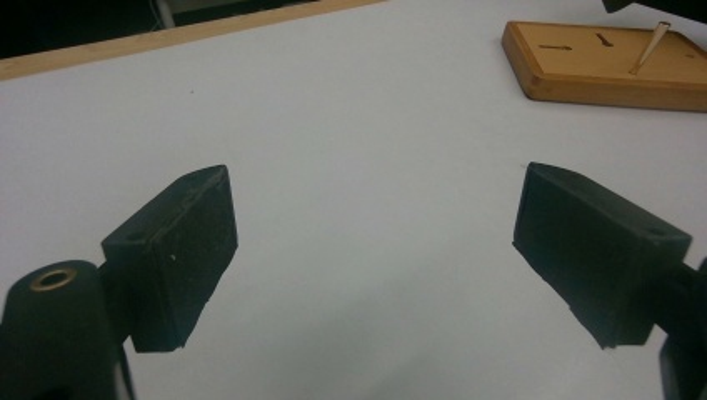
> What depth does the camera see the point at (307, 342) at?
159 mm
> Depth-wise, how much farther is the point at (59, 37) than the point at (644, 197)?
1183 mm
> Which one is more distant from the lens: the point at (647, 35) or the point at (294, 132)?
The point at (647, 35)
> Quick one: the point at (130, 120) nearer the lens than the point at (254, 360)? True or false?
False
